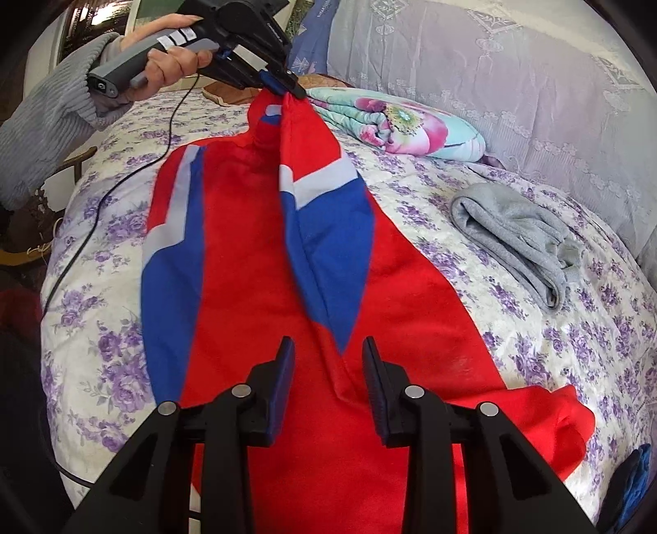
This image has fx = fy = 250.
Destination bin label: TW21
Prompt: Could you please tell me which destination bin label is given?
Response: TW21

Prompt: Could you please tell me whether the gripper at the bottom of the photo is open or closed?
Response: It is open.

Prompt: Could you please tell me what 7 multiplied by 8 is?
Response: Seven multiplied by eight is 56.

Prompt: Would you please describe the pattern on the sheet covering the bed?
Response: The sheet is white with a purple floral pattern.

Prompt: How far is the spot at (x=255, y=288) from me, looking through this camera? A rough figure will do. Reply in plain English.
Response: The spot at (x=255, y=288) lies at roughly 17 cm from the camera.

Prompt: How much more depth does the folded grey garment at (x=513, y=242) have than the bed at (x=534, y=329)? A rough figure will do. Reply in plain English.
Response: Relative to the bed at (x=534, y=329), the folded grey garment at (x=513, y=242) is further back by 6 cm.

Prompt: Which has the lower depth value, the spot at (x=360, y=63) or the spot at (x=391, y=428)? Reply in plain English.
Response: Comparing the spot at (x=360, y=63) with the spot at (x=391, y=428), the nearer to the camera is the spot at (x=391, y=428).

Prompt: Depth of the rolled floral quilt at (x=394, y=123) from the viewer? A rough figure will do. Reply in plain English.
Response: The depth of the rolled floral quilt at (x=394, y=123) is 43 cm.

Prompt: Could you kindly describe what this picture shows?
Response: A red garment with blue and white panels is spread on a bed with a floral sheet, with black gripper jaws in front, a hand holding a black and grey device at the top, and other folded fabrics nearby.

